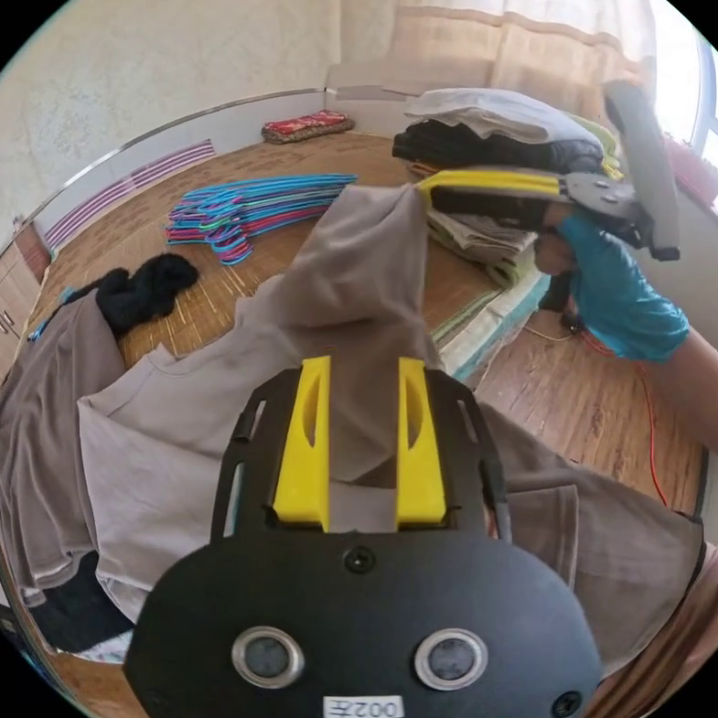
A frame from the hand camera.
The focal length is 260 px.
**Question:** how about pixel (223, 152), is it farther than 110 cm from the camera
Yes or no?
**Answer:** yes

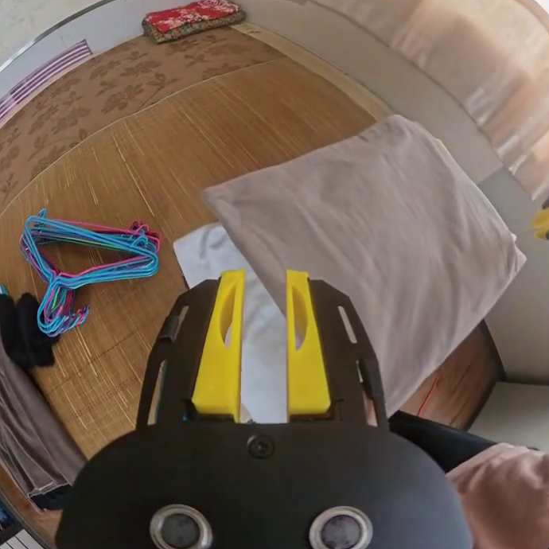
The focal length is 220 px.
**Question:** how about pixel (109, 192), is it farther than 19 cm from the camera
Yes or no?
**Answer:** yes

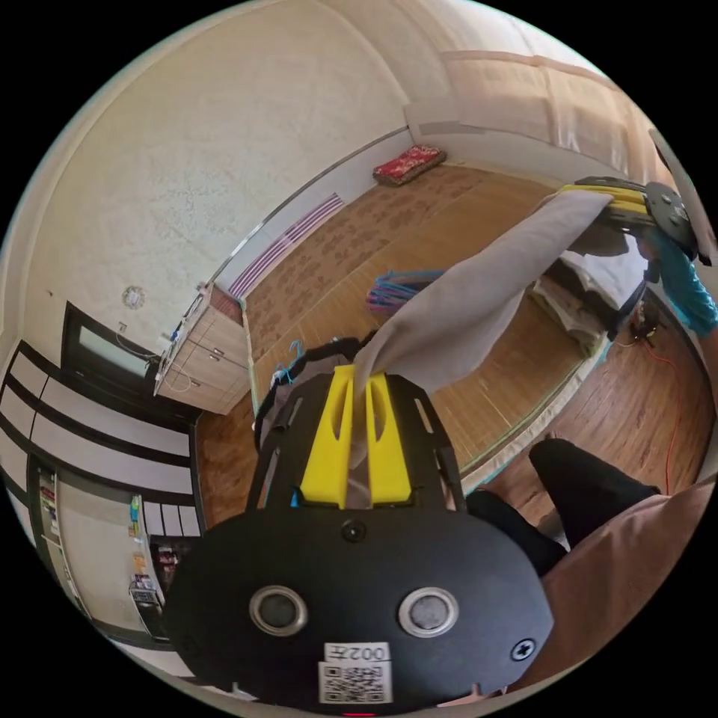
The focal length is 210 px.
**Question:** how about pixel (305, 206), is it farther than 72 cm from the camera
Yes or no?
**Answer:** yes

